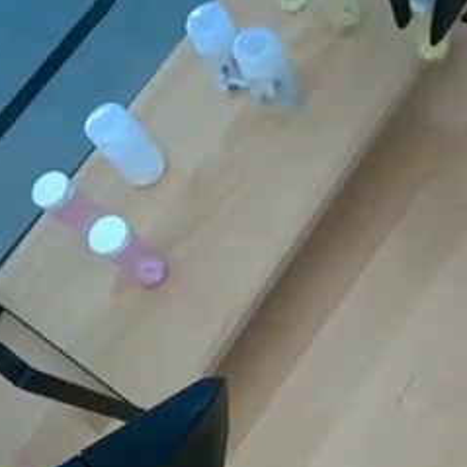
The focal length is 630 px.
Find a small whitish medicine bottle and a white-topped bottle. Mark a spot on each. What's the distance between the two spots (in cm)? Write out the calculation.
Small whitish medicine bottle: at (120, 137), depth ≈ 43.7 cm
White-topped bottle: at (210, 24), depth ≈ 44.1 cm
Gap in the image plane ≈ 10.1 cm
Depth gap = 44.1 − 43.7 = 0.4 cm
Total distance = √(gap in the image plane² + depth gap²) = √(10.1² + 0.4²) = 10.1 cm
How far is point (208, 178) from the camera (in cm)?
46.9
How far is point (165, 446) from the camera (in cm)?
7.9
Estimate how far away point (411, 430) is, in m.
0.414
